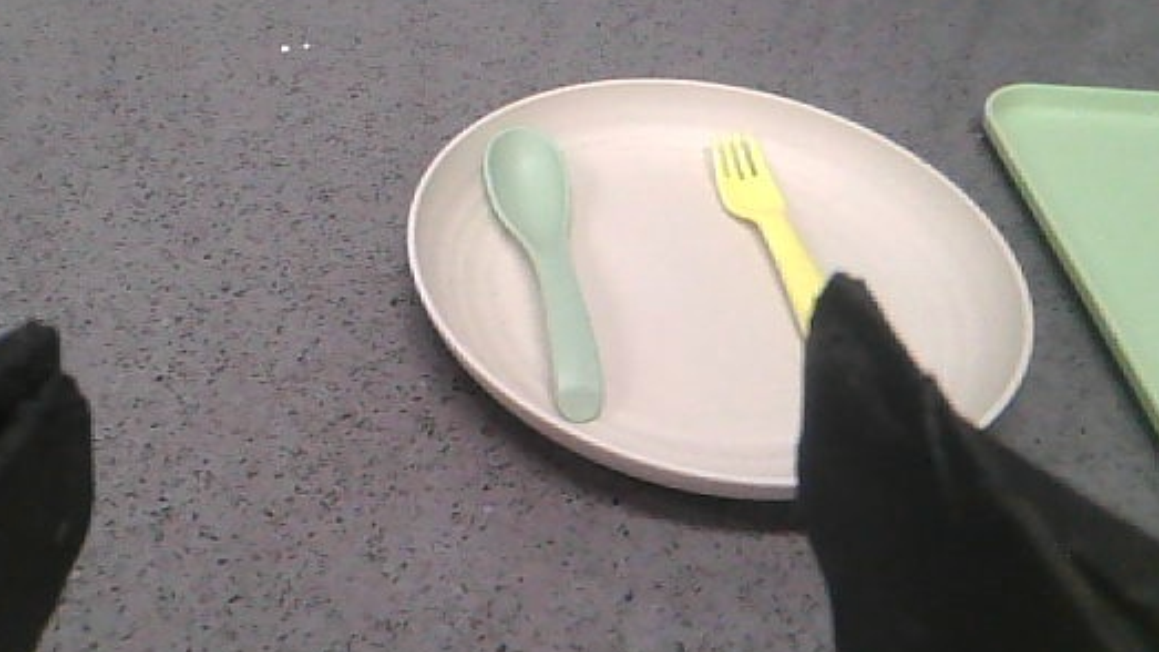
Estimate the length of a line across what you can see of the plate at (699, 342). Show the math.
Real size ≈ 21.8 cm
Edges: (411, 213), (1024, 366)
Size in the image = sqrt((1024 - 411)^2 + (366 - 213)^2) = 632 px
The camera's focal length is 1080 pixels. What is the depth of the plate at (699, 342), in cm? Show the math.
Depth = focal length * real size / size in the image = 1080 * 21.8 / 632 = 37.3 cm
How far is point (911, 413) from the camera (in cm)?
8.7
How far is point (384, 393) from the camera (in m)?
0.380
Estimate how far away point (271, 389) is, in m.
0.378
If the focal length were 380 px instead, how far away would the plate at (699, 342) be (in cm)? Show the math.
Depth = focal length * real size / size in the image = 380 * 21.8 / 632 = 13.1 cm
